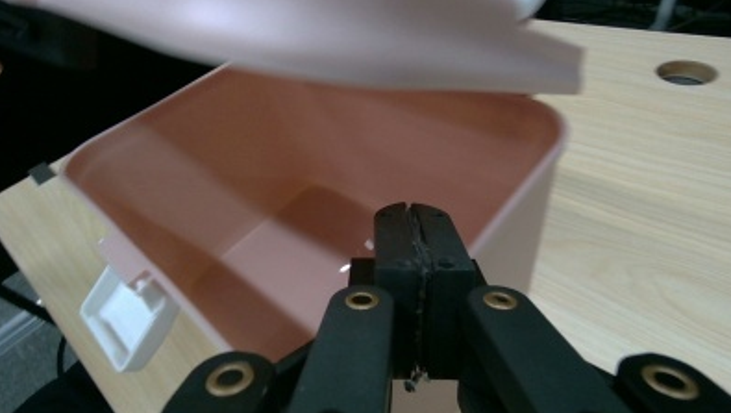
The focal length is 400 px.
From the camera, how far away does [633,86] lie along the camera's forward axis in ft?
1.258

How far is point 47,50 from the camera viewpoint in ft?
0.586

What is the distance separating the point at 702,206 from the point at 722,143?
7.9 centimetres

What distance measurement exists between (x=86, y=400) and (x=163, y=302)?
0.907 ft

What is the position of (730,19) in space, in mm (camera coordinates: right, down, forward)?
(1364, -700, 1483)

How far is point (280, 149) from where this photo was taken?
12.61 inches

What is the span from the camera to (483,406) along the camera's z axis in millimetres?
67

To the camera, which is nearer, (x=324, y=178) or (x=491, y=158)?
(x=491, y=158)

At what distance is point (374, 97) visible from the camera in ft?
0.806

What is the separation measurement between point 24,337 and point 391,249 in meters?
1.441

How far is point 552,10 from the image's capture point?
1698 millimetres

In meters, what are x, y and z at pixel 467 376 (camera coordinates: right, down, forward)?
(0.019, 0.032, 0.074)

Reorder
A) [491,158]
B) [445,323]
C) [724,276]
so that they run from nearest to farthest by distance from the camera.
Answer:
[445,323]
[491,158]
[724,276]

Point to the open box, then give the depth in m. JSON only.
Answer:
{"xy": [287, 202], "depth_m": 0.348}

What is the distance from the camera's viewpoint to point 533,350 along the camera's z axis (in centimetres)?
5.8

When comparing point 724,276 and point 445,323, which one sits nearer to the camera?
point 445,323

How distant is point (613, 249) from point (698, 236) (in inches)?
2.14

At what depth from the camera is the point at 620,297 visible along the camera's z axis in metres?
0.237
